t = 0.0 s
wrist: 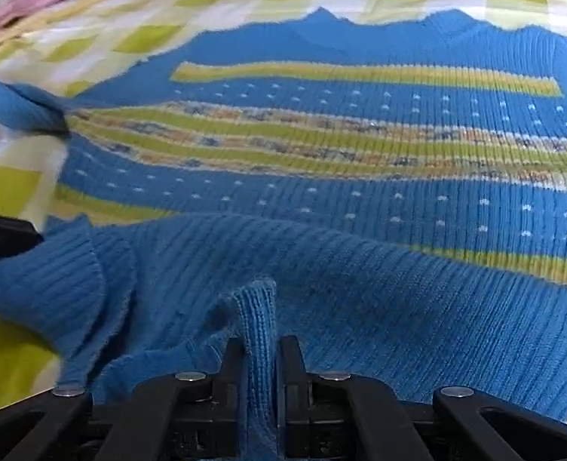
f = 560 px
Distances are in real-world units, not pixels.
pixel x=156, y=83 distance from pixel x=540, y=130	284 mm.
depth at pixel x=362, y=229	276 mm.
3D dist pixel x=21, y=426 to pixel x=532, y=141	301 mm.
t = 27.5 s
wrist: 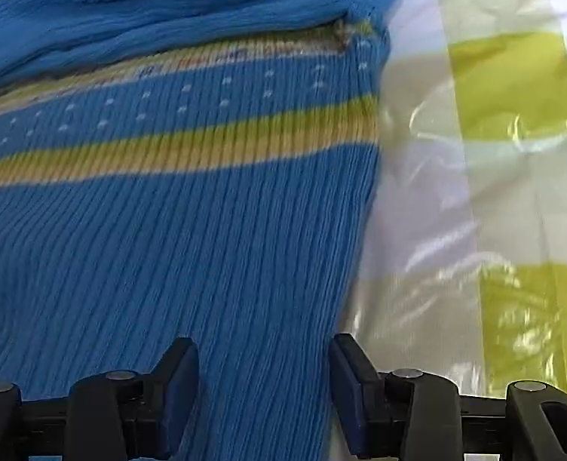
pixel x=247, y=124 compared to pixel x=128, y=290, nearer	Pixel x=128, y=290.
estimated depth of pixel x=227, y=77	255 mm.
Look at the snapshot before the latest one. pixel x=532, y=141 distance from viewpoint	300 mm.
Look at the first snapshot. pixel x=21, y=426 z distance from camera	75 mm.
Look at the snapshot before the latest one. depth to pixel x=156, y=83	424 mm.
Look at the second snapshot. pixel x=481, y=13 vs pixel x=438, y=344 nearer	Pixel x=438, y=344.
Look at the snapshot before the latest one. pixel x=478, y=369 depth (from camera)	194 mm.
